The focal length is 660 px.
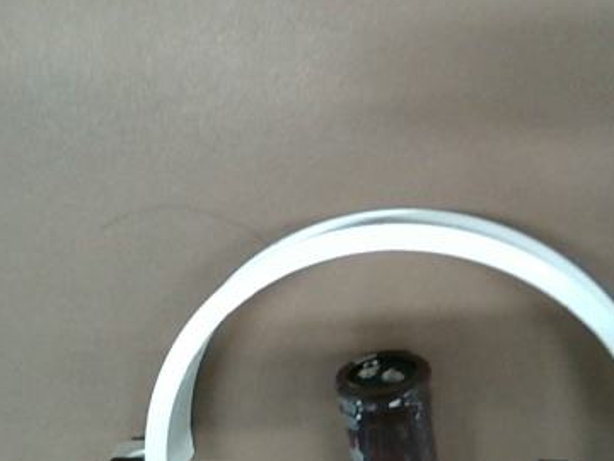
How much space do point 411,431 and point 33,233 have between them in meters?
0.137

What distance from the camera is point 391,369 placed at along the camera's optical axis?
20.1 centimetres

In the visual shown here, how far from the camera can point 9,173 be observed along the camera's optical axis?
0.221 m

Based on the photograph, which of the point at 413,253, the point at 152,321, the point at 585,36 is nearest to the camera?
the point at 585,36

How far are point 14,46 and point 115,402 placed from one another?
0.392 feet

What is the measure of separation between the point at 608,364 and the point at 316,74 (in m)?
0.127

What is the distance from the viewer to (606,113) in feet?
0.591

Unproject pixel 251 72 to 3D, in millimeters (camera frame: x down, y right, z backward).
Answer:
(-46, -16, -198)

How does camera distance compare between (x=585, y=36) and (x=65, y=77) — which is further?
(x=65, y=77)

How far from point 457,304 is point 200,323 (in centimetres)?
7.8

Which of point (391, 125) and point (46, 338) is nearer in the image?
point (391, 125)

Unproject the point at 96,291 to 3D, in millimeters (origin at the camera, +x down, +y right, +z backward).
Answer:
(20, -69, -226)

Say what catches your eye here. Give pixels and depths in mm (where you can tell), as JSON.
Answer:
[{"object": "white curved half-ring clamp", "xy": [415, 236]}, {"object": "electrolytic capacitor", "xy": [391, 460], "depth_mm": 192}]

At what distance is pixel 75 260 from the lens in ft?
0.738

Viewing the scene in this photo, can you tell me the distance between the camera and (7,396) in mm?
244

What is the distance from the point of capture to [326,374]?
0.218m

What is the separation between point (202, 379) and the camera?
228mm

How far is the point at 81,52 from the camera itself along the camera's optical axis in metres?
0.206
